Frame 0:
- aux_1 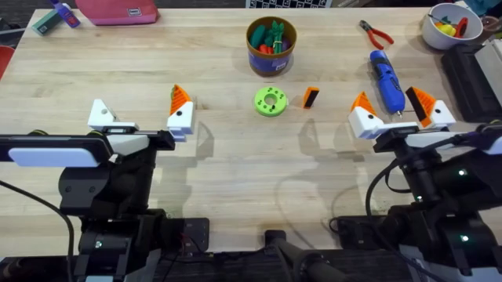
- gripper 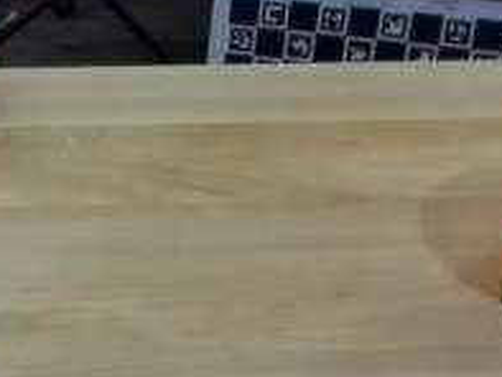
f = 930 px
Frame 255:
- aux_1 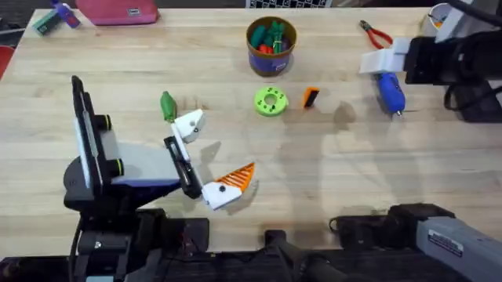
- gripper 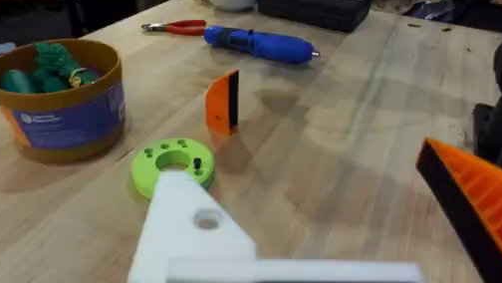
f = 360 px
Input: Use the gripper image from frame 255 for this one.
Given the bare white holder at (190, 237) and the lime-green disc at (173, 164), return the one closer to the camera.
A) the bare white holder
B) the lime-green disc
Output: A
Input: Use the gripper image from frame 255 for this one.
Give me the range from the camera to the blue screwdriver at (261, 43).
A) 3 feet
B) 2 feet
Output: B
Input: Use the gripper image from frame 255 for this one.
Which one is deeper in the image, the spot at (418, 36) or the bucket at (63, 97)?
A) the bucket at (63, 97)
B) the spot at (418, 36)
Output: B
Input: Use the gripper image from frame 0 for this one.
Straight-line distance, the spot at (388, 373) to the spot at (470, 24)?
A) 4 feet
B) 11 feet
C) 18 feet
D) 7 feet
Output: A
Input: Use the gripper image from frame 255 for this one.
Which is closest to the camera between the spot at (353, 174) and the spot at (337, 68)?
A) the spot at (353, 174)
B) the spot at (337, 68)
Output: A
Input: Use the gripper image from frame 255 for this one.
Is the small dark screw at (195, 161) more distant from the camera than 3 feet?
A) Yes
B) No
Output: B
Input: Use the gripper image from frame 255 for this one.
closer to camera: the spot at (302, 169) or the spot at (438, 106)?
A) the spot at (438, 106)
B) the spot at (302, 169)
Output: B
